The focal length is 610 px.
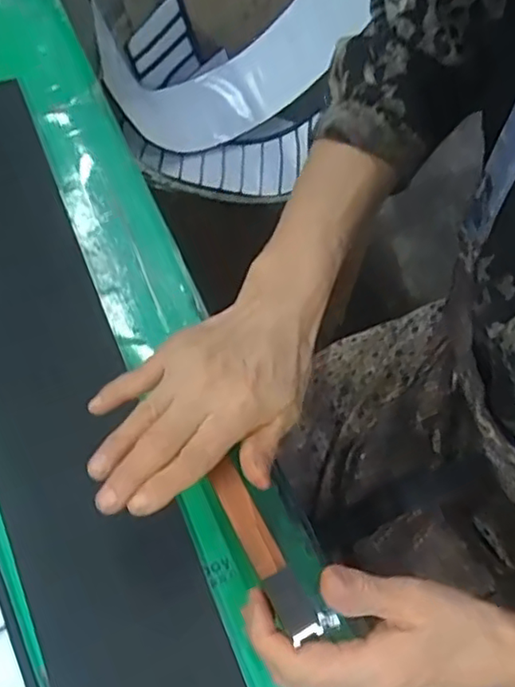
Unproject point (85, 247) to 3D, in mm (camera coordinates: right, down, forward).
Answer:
(-118, -63, 428)

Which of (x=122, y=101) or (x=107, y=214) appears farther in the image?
(x=122, y=101)

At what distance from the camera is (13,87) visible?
0.481 m

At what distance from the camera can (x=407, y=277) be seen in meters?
1.179

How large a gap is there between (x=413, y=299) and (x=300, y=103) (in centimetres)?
45.6

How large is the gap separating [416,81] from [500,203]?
0.396 feet

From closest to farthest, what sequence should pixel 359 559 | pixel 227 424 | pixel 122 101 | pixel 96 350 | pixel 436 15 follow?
pixel 227 424
pixel 436 15
pixel 359 559
pixel 96 350
pixel 122 101

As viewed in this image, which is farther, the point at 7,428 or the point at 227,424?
the point at 7,428

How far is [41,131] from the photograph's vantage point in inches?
18.57

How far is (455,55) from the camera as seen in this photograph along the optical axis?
0.345m

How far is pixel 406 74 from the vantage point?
36.0 centimetres

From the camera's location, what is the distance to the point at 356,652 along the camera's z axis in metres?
0.252

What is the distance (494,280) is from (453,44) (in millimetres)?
152

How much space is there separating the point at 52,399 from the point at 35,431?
3.2cm

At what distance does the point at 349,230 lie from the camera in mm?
357

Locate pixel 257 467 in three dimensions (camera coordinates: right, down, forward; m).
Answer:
(0.000, 0.063, 0.300)

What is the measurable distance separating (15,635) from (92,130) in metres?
0.351

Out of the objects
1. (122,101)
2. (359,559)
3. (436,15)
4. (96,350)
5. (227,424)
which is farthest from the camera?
(122,101)

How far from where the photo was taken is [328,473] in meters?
0.474

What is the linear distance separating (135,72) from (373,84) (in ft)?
1.937

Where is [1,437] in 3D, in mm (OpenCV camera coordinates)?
(-223, 84, 522)

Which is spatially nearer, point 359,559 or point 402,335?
point 359,559

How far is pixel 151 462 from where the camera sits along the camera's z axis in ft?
0.980
